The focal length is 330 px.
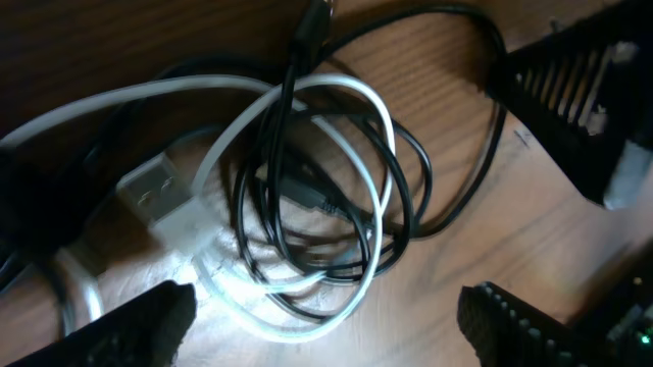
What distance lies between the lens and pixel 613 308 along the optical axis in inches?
11.24

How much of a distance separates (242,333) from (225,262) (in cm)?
3.4

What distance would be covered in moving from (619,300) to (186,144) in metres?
0.373

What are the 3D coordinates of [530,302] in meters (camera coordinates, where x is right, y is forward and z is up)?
(0.146, 0.239, -0.086)

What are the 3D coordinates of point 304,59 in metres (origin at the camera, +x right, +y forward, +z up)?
(-0.008, 0.104, 0.039)

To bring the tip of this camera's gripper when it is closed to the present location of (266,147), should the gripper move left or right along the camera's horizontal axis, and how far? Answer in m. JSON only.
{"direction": "left", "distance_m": 0.019}

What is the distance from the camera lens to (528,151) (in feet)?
0.626

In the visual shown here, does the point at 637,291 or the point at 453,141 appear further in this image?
the point at 637,291

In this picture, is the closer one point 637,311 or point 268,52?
point 268,52

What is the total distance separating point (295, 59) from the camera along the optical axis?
4.02 inches

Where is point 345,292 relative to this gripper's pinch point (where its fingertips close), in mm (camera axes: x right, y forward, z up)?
(8, 59, -17)

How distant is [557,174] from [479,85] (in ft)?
0.331

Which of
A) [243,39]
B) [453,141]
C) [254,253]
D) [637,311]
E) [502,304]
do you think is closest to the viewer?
[502,304]

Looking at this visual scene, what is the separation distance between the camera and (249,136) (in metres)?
0.114

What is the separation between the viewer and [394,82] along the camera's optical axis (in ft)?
0.447

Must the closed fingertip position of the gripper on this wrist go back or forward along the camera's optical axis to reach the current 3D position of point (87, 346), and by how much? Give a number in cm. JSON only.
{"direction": "back", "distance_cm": 3.7}

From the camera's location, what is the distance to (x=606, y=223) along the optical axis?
26.5 cm

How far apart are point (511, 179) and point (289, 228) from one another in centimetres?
13.7

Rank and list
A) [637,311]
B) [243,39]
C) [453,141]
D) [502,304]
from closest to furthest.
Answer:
[502,304] → [243,39] → [453,141] → [637,311]

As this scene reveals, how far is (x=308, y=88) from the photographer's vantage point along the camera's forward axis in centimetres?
11.9

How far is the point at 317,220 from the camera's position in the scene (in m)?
0.137

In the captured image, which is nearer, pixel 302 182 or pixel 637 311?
pixel 302 182

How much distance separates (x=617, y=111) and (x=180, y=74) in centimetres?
12.9

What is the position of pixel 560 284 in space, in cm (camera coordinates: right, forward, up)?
(18.0, 25.5, -7.8)

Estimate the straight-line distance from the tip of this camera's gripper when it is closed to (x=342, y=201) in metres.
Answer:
0.039

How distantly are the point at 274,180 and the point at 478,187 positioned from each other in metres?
0.117

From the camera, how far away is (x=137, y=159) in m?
0.100
